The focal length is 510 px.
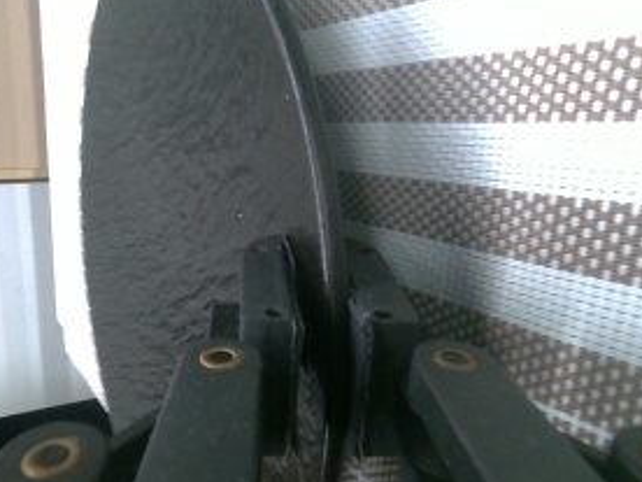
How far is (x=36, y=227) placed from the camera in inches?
50.30

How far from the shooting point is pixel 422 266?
0.107 meters

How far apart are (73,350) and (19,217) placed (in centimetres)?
107.2

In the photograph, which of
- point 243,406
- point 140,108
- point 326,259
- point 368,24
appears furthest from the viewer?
point 140,108

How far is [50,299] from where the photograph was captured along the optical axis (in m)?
1.316

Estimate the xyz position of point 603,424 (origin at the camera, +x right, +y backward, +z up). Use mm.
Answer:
(43, -82, -28)

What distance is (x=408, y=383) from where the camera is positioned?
0.073m

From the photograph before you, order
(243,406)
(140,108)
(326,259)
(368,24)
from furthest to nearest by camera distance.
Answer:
1. (140,108)
2. (368,24)
3. (326,259)
4. (243,406)

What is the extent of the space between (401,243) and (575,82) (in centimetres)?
4.3

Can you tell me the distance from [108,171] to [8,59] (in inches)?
51.55

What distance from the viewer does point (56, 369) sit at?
4.430ft

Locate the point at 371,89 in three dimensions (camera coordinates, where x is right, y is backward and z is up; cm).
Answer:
(1.0, -11.3, 3.3)

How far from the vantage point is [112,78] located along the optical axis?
0.633 feet

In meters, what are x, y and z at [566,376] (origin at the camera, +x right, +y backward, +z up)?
(0.039, -0.086, -0.022)

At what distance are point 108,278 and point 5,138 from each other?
127.5 cm

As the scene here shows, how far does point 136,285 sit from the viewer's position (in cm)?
20.2

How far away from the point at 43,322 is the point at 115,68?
1.352 meters

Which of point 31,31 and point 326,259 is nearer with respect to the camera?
point 326,259

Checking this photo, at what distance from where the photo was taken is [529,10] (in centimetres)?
8.5

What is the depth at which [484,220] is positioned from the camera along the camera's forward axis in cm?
9.5

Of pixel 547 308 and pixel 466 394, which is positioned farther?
pixel 547 308

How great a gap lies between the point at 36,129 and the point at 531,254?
1.460m

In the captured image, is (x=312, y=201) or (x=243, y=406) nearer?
(x=243, y=406)
